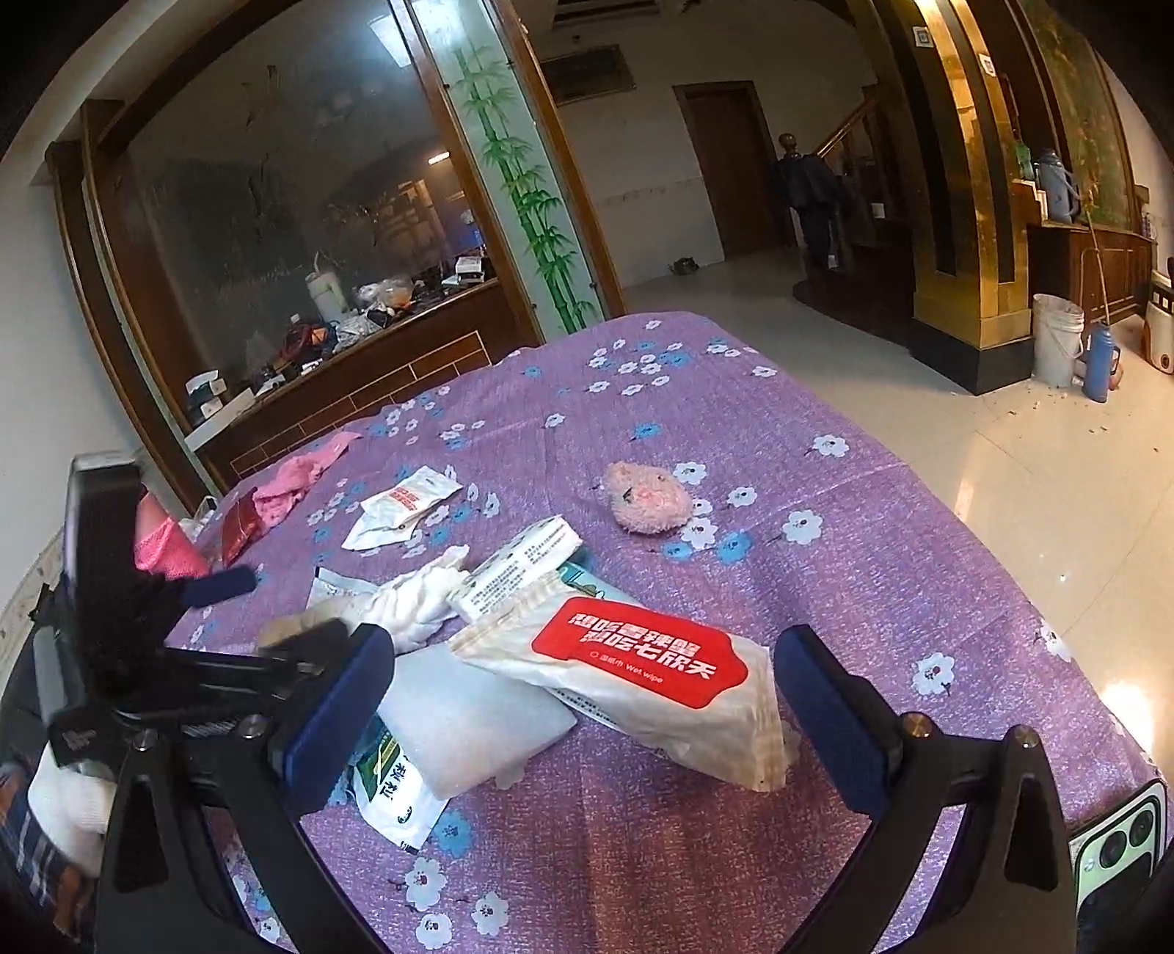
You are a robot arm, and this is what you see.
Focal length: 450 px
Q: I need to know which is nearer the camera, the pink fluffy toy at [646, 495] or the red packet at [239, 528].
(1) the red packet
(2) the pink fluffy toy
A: (2) the pink fluffy toy
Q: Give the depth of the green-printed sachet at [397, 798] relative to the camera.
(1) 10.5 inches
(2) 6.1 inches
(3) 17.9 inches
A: (2) 6.1 inches
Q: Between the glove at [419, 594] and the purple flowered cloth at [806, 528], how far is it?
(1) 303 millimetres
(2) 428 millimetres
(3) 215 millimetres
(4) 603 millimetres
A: (3) 215 millimetres
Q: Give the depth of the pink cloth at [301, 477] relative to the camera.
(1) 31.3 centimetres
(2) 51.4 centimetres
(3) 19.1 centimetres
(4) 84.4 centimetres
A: (2) 51.4 centimetres
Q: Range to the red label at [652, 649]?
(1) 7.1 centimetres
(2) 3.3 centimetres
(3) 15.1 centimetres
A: (3) 15.1 centimetres
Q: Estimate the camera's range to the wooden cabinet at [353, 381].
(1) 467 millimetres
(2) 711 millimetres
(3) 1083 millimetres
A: (3) 1083 millimetres
